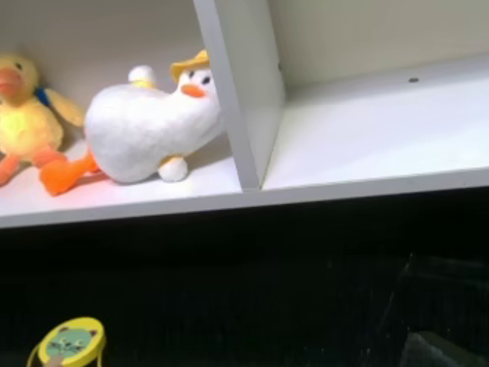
Would moving the yellow duck plush seen at [22, 121] a bit to the left, as the camera sees it, bring it sideways closer to the white goose plush seen at [152, 124]?
(A) yes
(B) no
(B)
Which way would a fan aimed from the white goose plush seen at [152, 124] at the yellow duck plush seen at [22, 121] push the air, right or left as seen by the camera?
(A) right
(B) left
(B)
